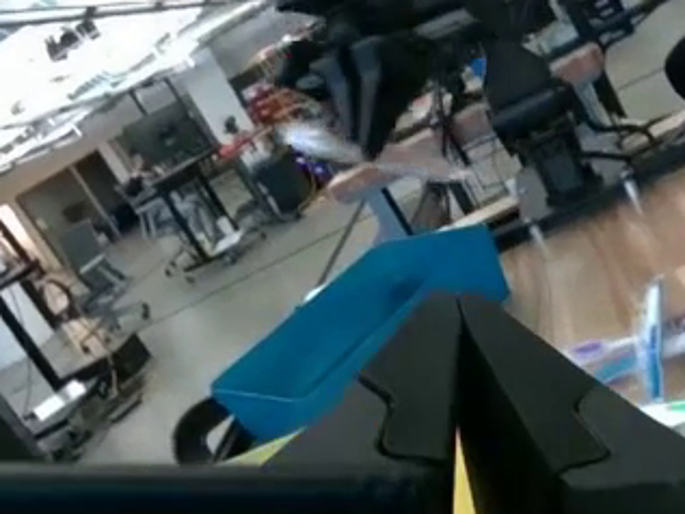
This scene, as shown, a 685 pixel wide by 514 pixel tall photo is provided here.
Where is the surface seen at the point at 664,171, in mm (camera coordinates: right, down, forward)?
(352, -93, 732)

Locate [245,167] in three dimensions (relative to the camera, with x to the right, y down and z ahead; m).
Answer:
(-0.763, -0.720, 5.611)

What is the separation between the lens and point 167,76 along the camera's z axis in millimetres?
5328

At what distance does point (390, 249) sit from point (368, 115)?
353 millimetres

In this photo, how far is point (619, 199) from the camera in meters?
0.745

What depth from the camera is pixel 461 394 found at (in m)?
0.086

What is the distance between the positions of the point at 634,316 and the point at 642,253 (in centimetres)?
10.4

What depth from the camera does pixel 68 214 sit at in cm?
536.3

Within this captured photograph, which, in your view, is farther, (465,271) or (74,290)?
(74,290)

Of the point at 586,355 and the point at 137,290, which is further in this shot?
the point at 137,290

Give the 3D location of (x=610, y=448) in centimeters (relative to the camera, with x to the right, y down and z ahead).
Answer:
(2.3, 1.7, 6.0)

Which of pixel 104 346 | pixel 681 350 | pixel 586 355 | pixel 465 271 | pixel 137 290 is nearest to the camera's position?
pixel 681 350

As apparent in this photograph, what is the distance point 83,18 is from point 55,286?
192.0cm

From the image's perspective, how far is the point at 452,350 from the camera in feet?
0.272

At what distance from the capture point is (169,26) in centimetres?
516.3

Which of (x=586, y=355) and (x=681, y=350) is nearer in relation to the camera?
(x=681, y=350)

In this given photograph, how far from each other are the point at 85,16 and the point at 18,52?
518 millimetres

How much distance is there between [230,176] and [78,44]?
143.9 centimetres

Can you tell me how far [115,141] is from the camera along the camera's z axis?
537.0 cm

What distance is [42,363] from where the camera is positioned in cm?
481.6

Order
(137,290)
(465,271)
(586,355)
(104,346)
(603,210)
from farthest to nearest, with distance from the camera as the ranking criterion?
(137,290), (104,346), (603,210), (465,271), (586,355)

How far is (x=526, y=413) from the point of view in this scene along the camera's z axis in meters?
0.069

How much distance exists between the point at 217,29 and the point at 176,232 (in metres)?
1.597
